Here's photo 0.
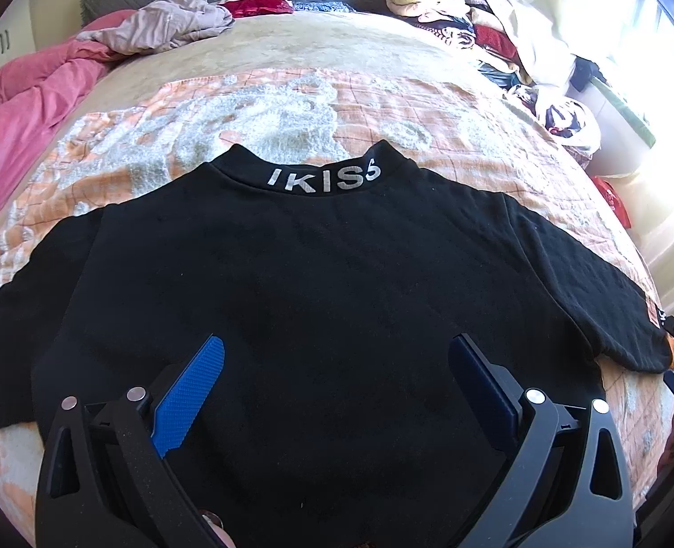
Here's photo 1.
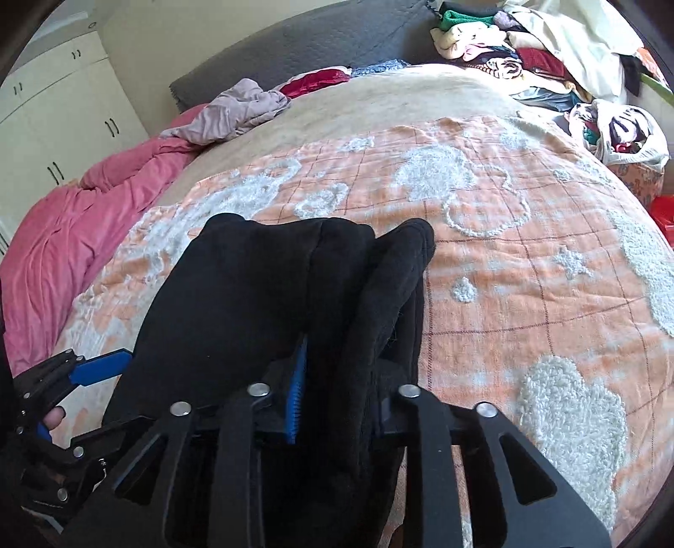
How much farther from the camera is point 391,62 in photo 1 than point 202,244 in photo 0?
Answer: 100.3 centimeters
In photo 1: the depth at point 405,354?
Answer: Roughly 10.7 centimeters
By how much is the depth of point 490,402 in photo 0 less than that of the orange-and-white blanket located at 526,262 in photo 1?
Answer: 7.5 centimeters
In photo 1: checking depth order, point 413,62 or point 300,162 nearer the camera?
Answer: Point 300,162
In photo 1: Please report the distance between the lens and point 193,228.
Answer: Roughly 34.1 centimeters
